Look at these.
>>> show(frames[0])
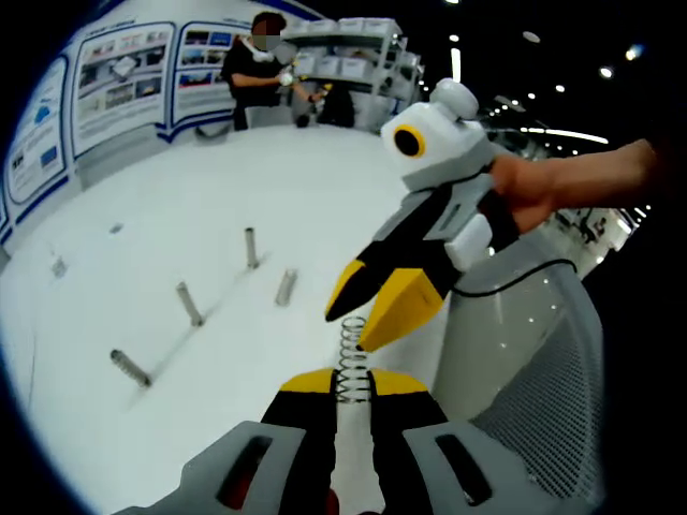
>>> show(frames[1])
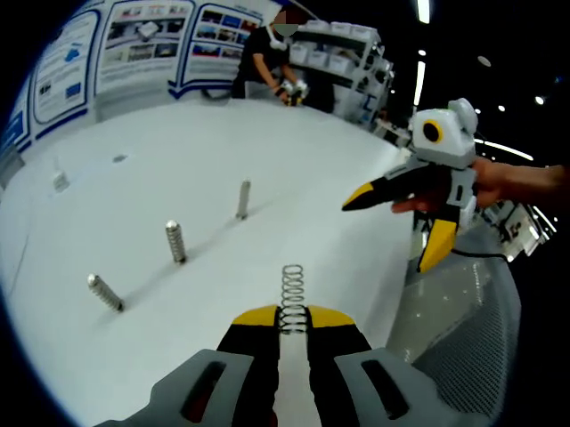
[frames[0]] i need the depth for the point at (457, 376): 22cm
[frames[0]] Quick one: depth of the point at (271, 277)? 28cm
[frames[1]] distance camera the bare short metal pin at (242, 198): 24cm
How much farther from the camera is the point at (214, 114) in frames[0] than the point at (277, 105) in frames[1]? 53cm
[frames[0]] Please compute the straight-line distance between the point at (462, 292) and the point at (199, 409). 37cm
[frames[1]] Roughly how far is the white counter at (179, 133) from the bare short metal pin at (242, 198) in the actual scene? 40cm
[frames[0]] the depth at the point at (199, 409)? 14cm
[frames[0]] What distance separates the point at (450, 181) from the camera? 15cm
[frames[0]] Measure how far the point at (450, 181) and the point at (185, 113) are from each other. 244cm
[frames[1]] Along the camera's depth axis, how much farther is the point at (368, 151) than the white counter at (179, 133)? 36cm
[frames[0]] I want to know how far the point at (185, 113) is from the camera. 139cm
